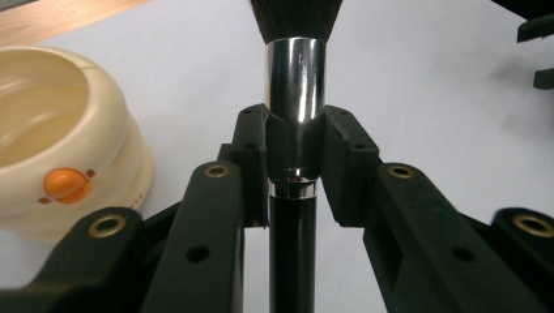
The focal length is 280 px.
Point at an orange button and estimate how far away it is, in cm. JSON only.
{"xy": [65, 183], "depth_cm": 13.4}
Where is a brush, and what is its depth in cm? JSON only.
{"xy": [294, 21], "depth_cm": 9.4}
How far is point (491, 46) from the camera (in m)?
0.40
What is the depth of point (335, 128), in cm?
9.4
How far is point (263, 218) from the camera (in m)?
0.09
